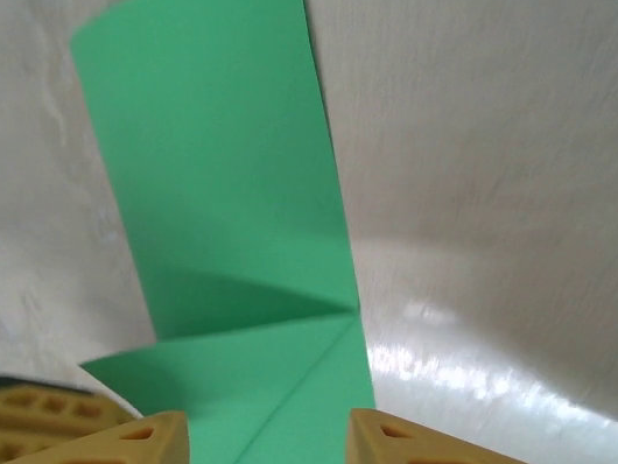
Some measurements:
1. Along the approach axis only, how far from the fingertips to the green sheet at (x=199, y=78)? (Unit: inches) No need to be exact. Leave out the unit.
3
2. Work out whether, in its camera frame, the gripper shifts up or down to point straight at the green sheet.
up
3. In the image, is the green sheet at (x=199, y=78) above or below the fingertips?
above
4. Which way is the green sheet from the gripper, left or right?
left
